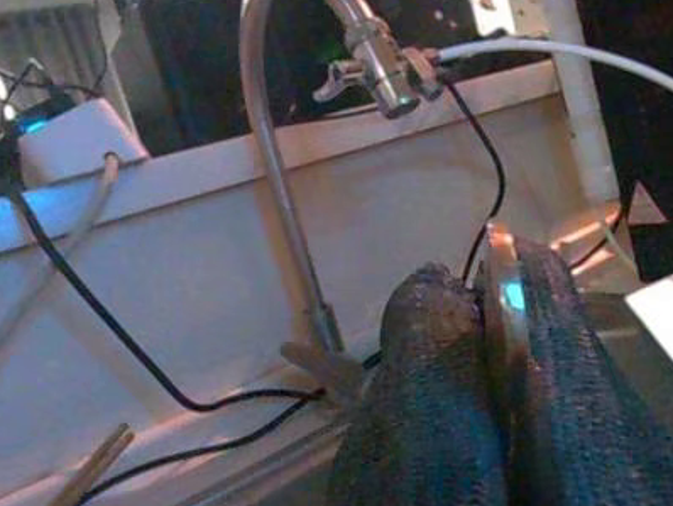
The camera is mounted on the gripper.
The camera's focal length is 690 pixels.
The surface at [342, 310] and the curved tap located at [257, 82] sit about 0.214 meters from each other.
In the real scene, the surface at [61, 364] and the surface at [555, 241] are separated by 0.496 meters, point to point.
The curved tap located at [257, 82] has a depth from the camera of 0.504 meters.
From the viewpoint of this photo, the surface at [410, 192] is 0.636 meters away.
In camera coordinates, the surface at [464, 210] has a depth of 0.669 meters.
